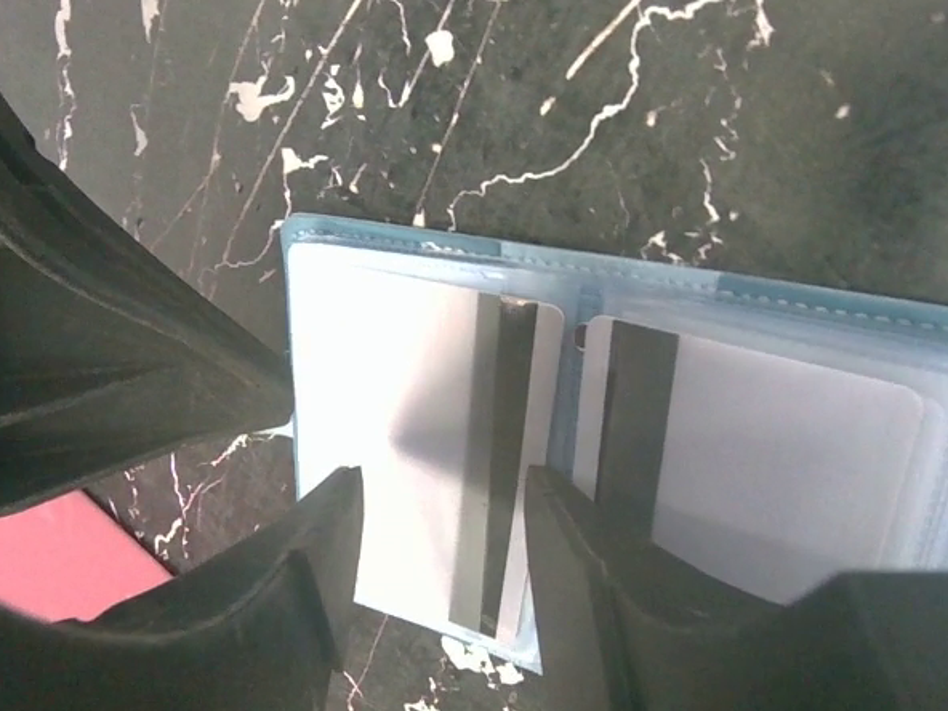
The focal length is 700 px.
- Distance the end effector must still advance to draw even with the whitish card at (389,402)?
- Estimated 0.023 m.
